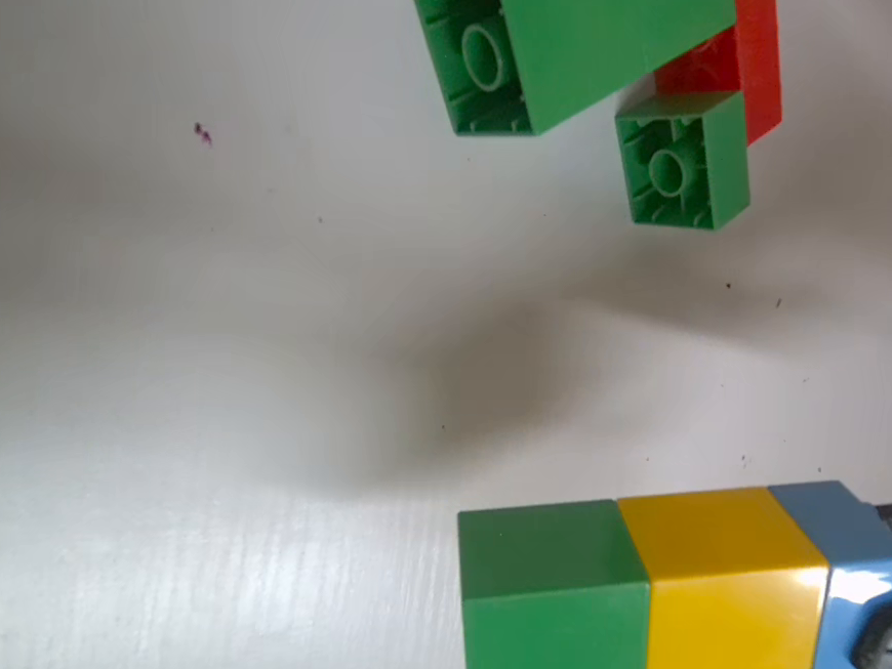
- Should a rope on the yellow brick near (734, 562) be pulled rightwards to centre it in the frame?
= no
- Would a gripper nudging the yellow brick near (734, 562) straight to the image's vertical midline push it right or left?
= left
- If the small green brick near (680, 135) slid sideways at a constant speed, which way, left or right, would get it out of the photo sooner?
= right
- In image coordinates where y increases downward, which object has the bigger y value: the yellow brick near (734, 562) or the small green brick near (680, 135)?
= the yellow brick
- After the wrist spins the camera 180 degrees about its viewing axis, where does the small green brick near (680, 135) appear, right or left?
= left
